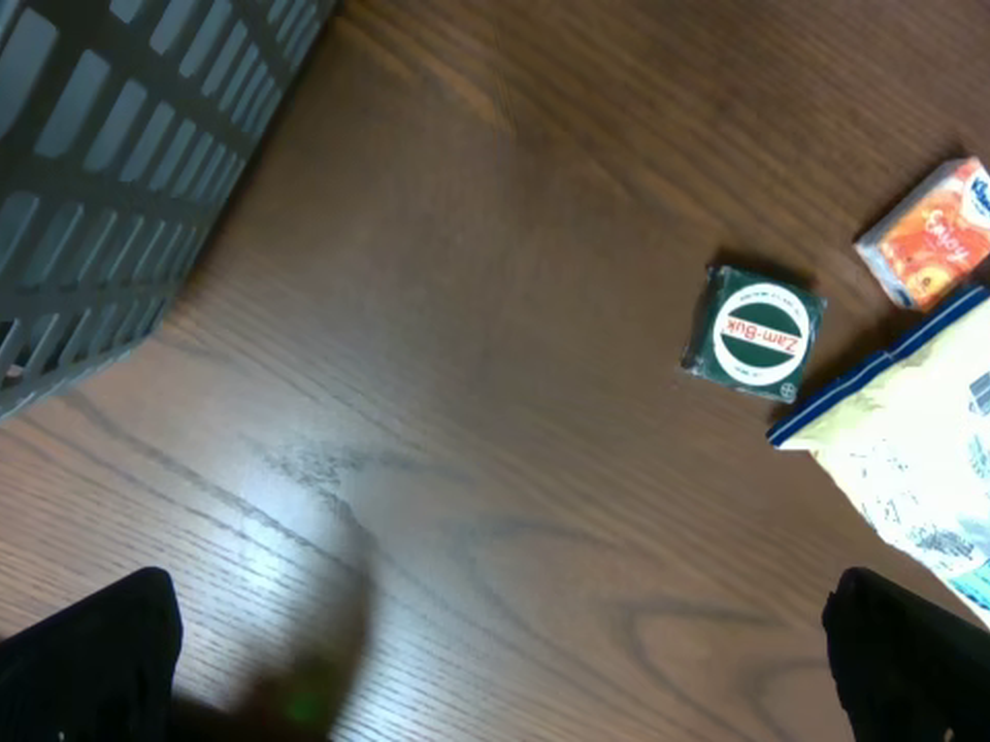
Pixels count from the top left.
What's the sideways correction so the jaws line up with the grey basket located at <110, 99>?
left: 9.8 centimetres
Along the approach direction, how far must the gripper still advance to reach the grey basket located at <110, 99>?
around 11.2 centimetres
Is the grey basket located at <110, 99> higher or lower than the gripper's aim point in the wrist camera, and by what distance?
up: 6.0 centimetres
